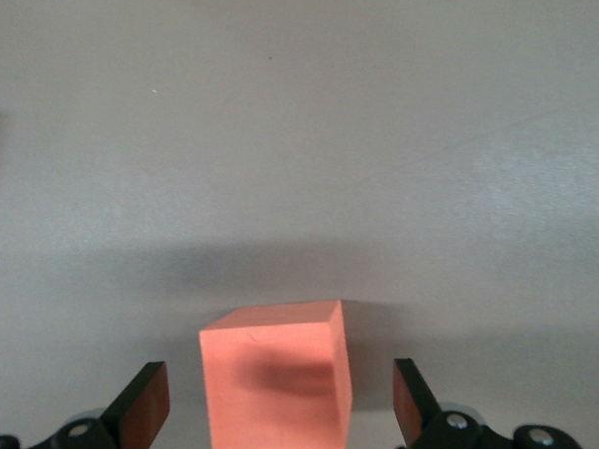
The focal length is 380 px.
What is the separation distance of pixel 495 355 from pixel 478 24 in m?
0.19

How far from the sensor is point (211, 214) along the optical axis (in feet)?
0.79

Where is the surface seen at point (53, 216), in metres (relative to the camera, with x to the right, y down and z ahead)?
(-0.167, -0.006, 0.262)

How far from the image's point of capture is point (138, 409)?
0.12m

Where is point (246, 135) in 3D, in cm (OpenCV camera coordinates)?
(-3.3, -5.5, 23.7)

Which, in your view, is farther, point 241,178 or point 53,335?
point 53,335

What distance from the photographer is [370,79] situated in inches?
8.77

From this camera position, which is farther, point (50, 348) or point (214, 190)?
point (50, 348)

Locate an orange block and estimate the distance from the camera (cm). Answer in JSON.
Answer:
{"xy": [275, 389], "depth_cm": 17.0}

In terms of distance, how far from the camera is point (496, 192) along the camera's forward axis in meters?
0.21

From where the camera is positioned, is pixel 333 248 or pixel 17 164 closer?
pixel 333 248

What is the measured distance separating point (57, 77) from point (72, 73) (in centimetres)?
1.2

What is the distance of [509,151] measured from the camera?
0.21 meters

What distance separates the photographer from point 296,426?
0.550 ft

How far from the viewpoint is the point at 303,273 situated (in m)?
0.23

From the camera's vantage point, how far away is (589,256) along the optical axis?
201 millimetres

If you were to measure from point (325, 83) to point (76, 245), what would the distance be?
0.20 metres

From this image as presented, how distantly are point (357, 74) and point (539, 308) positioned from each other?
167mm
